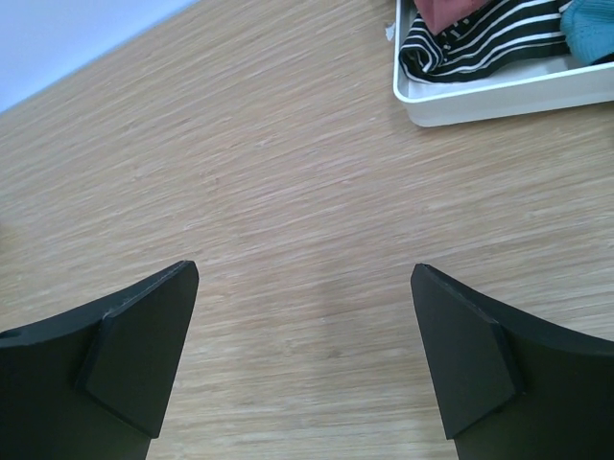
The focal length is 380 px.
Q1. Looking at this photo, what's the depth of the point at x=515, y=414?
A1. About 3.0 in.

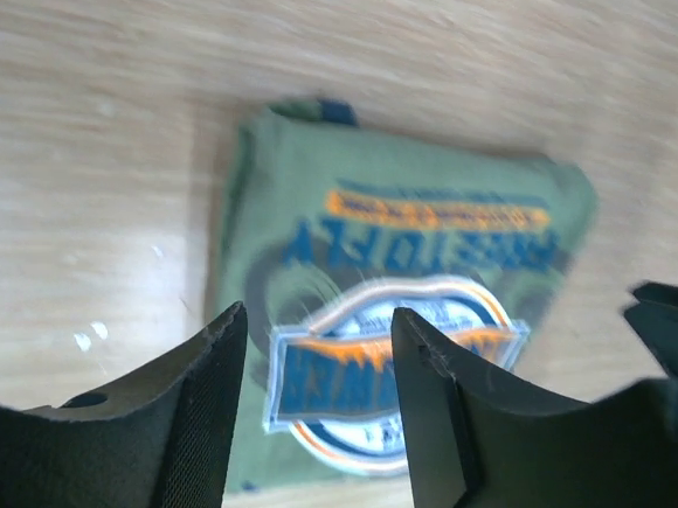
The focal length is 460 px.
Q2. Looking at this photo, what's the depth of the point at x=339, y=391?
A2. About 10.6 in.

